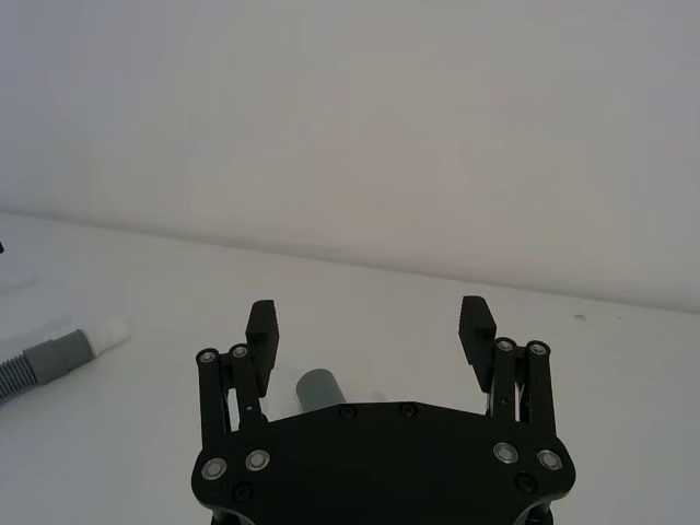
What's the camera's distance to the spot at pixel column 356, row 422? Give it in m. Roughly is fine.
About 0.11 meters
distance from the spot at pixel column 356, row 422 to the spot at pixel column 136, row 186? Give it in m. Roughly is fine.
About 0.47 meters
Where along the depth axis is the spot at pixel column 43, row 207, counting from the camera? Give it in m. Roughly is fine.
About 0.54 meters
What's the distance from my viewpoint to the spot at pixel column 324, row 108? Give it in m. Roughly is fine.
About 0.40 meters
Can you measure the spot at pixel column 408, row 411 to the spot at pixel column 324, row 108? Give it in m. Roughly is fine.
About 0.34 meters
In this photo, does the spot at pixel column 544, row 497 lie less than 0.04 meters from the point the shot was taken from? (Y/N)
N
